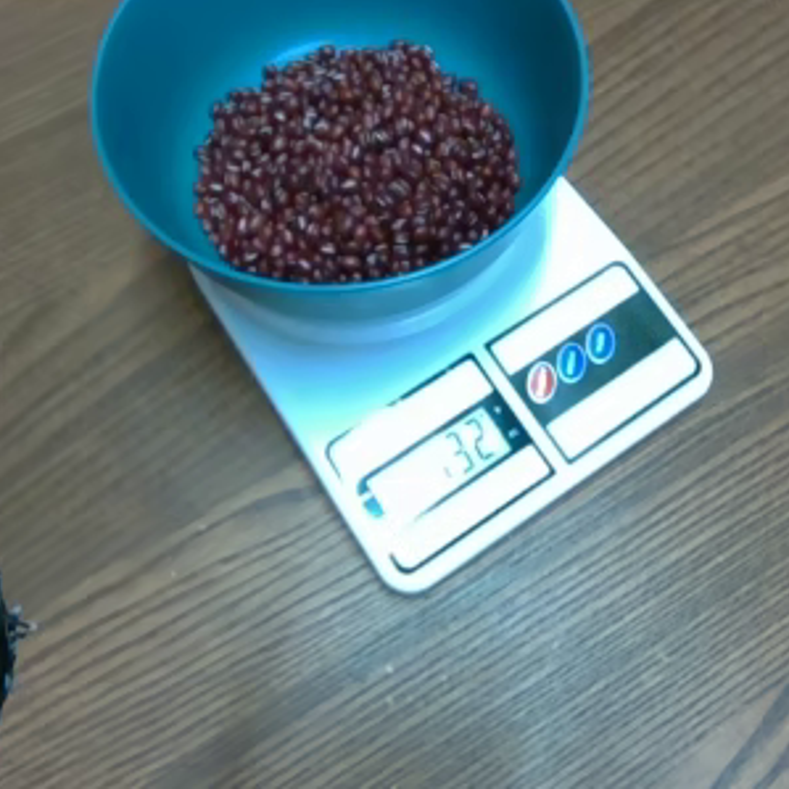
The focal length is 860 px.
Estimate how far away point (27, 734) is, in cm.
29.9
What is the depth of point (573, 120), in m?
0.287
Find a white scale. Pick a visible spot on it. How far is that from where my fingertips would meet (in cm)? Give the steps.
Where the fingertips would meet: pixel (418, 619), depth ≈ 9.5 cm
White scale: pixel (468, 405), depth ≈ 32.7 cm
Ahead = object depth − fingertip depth = 32.7 − 9.5 = 23.2 cm
Right of the fingertips ≈ 1.7 cm
Down from the fingertips ≈ 0.0 cm
Distance = √(ahead² + right² + down²) = √(23.2² + 1.7² + 0.0²) = 23.3 cm
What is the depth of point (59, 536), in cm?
32.8
